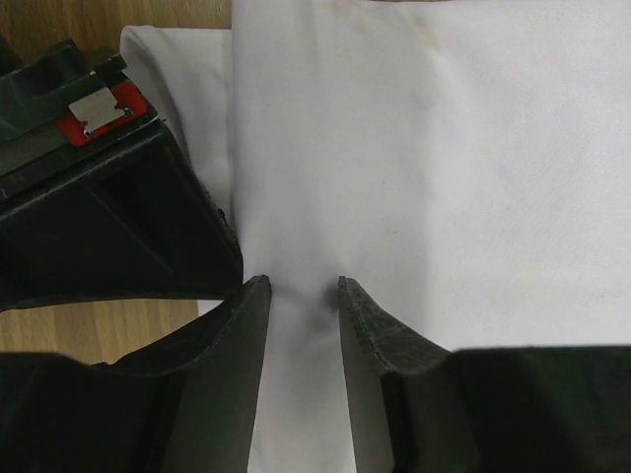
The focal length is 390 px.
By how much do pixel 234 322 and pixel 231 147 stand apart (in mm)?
81

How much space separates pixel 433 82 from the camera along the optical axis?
0.145m

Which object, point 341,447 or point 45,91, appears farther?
point 341,447

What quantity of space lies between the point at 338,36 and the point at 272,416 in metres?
0.151

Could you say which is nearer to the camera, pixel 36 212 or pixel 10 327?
pixel 36 212

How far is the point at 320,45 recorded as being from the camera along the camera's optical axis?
140 mm

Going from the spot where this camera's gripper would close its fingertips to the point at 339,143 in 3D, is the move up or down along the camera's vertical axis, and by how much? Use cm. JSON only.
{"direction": "up", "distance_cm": 5.3}

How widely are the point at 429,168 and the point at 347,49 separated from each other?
0.178ft

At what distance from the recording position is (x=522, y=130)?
0.152m

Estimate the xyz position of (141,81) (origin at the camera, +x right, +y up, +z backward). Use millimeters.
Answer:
(-71, 64, -153)

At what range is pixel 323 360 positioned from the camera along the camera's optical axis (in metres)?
0.156

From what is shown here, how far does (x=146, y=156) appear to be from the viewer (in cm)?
10.2

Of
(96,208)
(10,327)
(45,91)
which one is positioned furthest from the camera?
(10,327)

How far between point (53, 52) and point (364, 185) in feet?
0.334

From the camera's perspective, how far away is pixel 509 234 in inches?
6.22

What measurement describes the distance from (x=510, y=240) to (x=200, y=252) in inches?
4.83

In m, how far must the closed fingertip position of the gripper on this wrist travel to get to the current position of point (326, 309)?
0.014

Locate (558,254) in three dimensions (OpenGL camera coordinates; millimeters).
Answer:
(102, -5, -163)

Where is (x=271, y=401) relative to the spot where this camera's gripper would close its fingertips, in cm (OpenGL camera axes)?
(-1.3, -4.9, -0.8)

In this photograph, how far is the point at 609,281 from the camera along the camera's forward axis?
16.9 centimetres

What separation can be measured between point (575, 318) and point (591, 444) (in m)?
0.165

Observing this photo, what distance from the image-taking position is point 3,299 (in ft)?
0.334

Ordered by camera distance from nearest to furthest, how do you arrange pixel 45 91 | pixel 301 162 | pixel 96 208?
pixel 45 91
pixel 96 208
pixel 301 162

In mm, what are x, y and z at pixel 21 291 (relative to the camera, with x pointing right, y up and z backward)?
(-82, -14, -105)

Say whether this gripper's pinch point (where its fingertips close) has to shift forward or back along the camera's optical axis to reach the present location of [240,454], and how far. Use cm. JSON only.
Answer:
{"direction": "back", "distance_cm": 5.1}

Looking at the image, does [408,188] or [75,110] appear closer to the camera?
[75,110]

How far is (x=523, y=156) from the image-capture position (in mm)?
153
